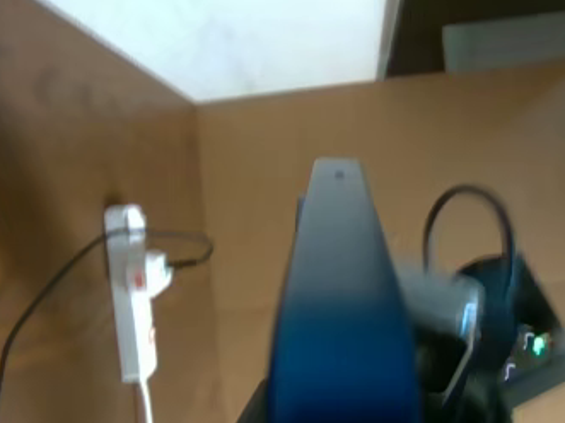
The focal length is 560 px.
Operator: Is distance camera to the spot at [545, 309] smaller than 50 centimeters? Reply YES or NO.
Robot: YES
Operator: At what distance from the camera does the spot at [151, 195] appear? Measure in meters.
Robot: 0.817 meters
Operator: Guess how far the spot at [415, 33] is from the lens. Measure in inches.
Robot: 40.6 inches
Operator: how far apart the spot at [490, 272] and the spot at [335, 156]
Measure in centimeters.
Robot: 78.7 centimeters
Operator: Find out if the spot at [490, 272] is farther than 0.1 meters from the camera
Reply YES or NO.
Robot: YES
